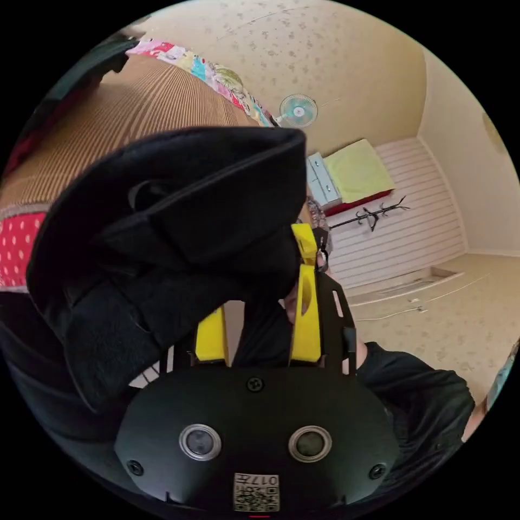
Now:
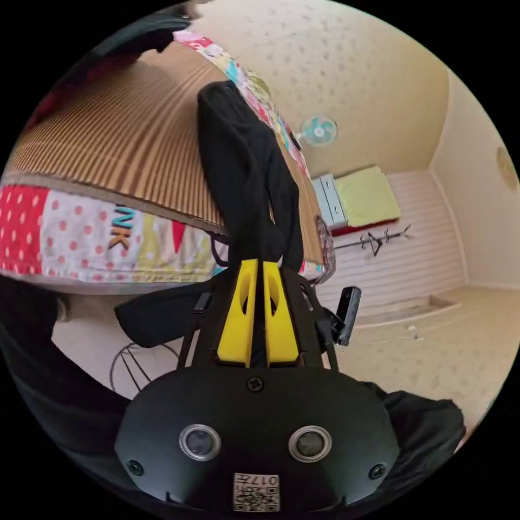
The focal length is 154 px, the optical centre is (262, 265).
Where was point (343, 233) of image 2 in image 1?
[338, 211]
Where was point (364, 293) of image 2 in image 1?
[365, 269]
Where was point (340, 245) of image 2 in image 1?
[337, 223]
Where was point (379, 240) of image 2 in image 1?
[375, 214]
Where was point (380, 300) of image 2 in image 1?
[382, 274]
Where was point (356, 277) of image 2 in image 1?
[355, 253]
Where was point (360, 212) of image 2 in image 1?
[353, 187]
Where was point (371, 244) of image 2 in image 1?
[367, 219]
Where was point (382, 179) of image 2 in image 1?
[371, 152]
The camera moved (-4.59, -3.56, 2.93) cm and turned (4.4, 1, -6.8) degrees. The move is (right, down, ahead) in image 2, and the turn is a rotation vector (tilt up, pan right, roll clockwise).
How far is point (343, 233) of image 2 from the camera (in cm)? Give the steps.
Match in image 1: (338, 211)
Lens distortion: too large to triangulate
Depth by eye ≈ 240.3 cm
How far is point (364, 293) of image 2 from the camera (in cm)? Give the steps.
Match in image 1: (365, 269)
Lens distortion: too large to triangulate
Depth by eye ≈ 231.2 cm
